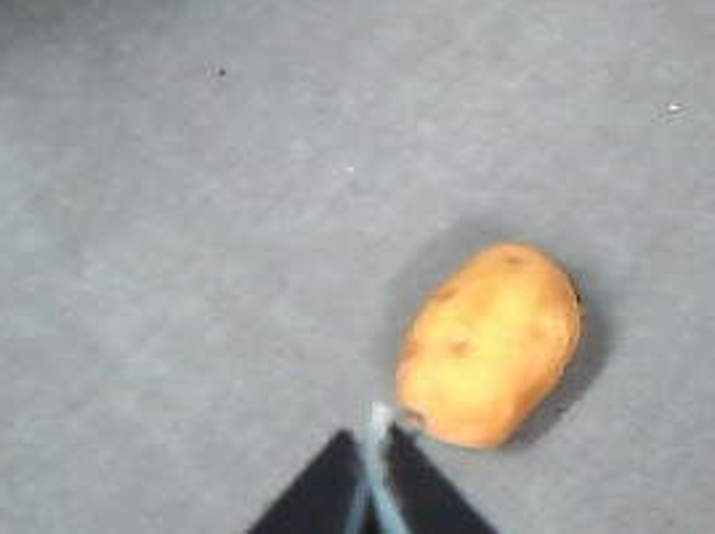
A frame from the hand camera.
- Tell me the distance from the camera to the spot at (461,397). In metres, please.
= 0.470
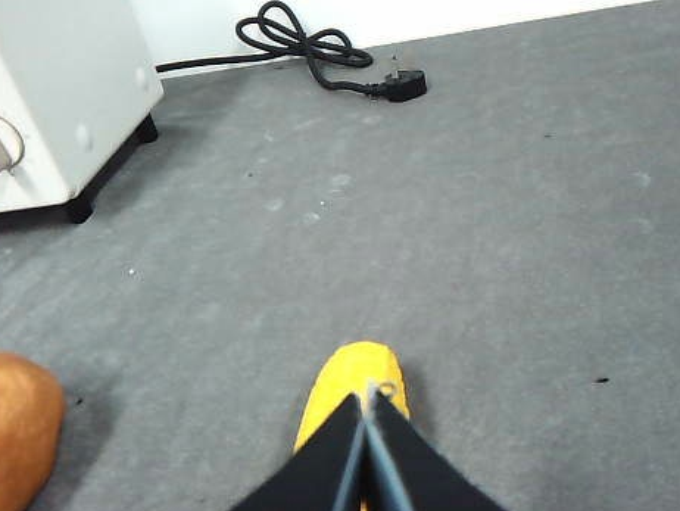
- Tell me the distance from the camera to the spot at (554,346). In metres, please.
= 0.298
